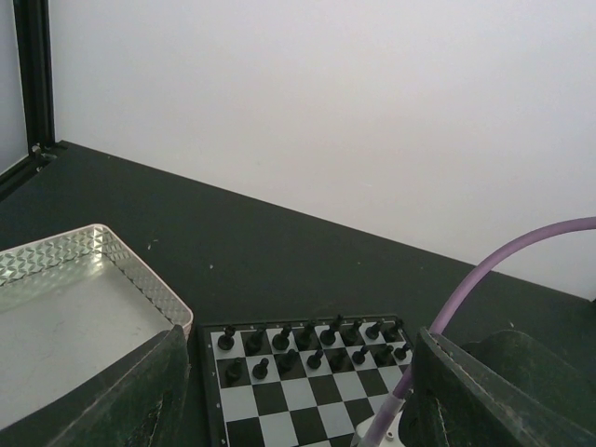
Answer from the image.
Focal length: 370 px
<question>depth from camera for the surface at 272,300</question>
<answer>479mm.</answer>
<question>depth from camera for the surface at 128,413</question>
<answer>65mm.</answer>
<question>depth from camera for the surface at 283,60</question>
<answer>540mm.</answer>
<question>depth from camera for the surface at 463,239</question>
<answer>734mm.</answer>
<question>depth from camera for the surface at 582,313</question>
<answer>740mm.</answer>
<question>depth from camera for the surface at 234,256</question>
<answer>521mm.</answer>
<question>Need depth of the surface at 410,255 from the camera.</question>
<answer>684mm.</answer>
<question>Give the 3D distance separating the surface at 128,413 and the surface at 272,300.</question>
<answer>418mm.</answer>
